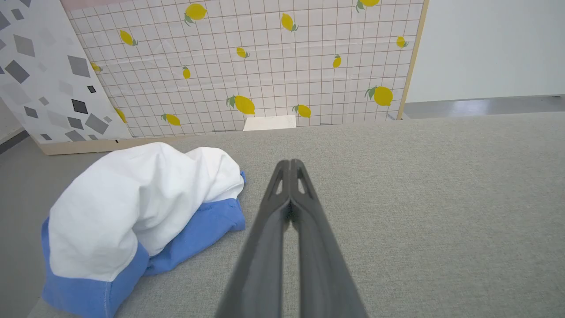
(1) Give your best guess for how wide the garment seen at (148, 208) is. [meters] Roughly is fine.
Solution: 0.13
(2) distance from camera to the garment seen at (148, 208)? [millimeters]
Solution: 211
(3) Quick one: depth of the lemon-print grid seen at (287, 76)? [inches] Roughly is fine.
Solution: 35
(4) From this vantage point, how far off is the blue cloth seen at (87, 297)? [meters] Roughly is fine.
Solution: 0.18
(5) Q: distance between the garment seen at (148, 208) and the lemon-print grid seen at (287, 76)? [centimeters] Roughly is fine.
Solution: 78
